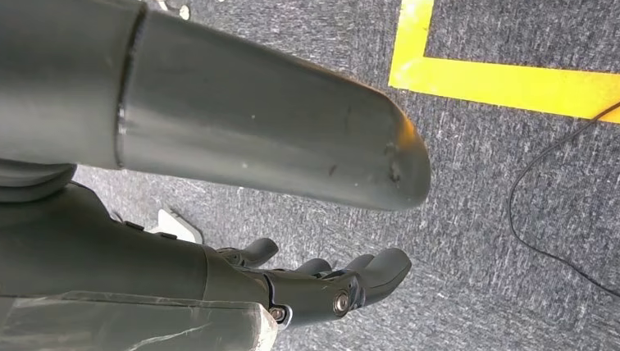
Is point (530, 344) nearer the camera than point (410, 234) is? True or false?
Answer: True
I'd like to know which is nearer the camera: point (392, 66) or point (572, 168). Tell me briefly.
Answer: Going with point (572, 168).
Point (399, 45) — depth? No need to be exact. Tell me briefly.
Answer: About 60 centimeters.
Work out how far point (359, 25) is from the camera's viewpoint. No need to be exact. Tell me briefly.
Answer: Depth: 65 centimeters.
Please tell me the depth of point (408, 51) as seen from the camera. No need to be exact. Tell me briefly.
Answer: I'd say 59 centimeters.
